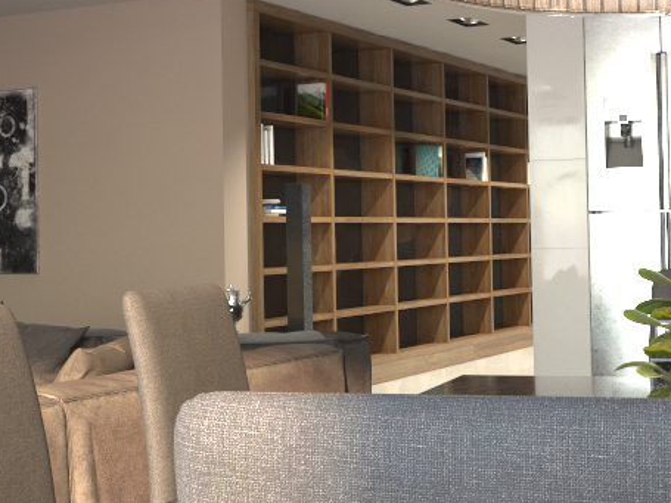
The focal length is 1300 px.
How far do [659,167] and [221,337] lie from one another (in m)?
5.22

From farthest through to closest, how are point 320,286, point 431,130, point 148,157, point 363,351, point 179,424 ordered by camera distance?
point 431,130
point 320,286
point 148,157
point 363,351
point 179,424

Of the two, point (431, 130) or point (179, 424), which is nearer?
point (179, 424)

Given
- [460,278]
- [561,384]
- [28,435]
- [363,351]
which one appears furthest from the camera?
[460,278]

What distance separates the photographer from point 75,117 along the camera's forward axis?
8.15 meters

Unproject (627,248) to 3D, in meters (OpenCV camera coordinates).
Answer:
(1.65, -0.02, 7.25)

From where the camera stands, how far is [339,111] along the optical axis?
9.36m

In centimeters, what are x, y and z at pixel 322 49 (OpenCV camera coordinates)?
(-8, -136, 870)

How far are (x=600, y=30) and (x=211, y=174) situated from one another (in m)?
2.41

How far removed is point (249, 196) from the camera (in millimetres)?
7868

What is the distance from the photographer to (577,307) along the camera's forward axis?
24.1 feet

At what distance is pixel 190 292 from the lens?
2425mm

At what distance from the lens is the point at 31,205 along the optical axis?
8.30 metres

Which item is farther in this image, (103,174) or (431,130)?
(431,130)

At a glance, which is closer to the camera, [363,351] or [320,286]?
[363,351]

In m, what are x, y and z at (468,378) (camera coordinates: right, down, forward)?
(0.27, 0.25, 2.61)

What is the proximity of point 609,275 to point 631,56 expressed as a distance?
1.25 m

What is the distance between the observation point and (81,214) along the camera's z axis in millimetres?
8146

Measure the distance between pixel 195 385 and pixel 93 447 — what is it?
114cm

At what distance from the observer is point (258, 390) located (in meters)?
4.04

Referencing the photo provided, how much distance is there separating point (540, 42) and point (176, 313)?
17.8ft

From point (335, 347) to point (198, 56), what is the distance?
11.6 feet

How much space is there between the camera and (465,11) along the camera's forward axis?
8.34 meters
